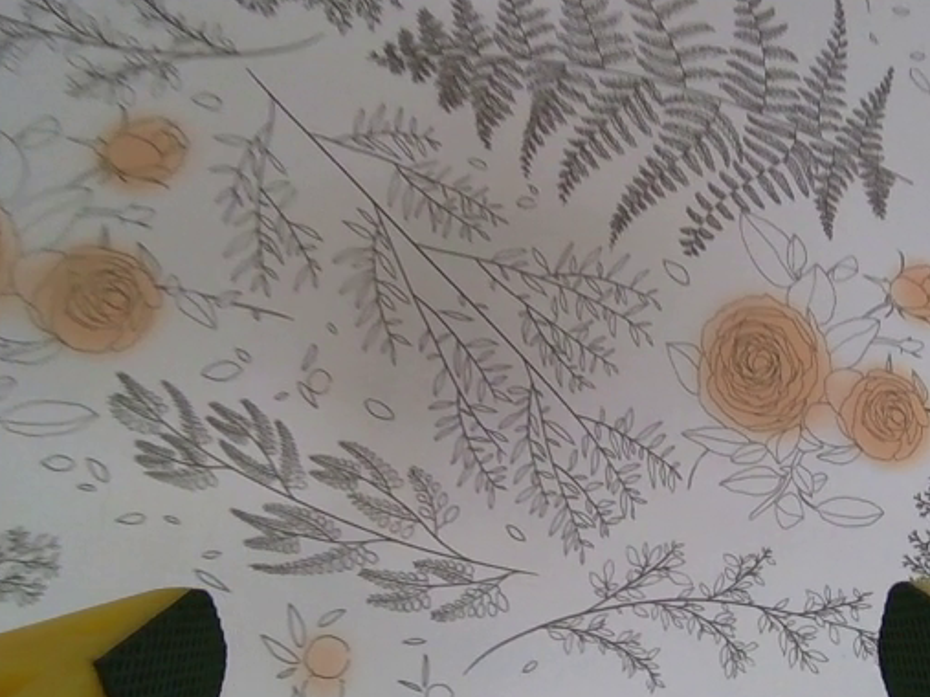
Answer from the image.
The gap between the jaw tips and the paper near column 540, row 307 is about 11.2 cm.
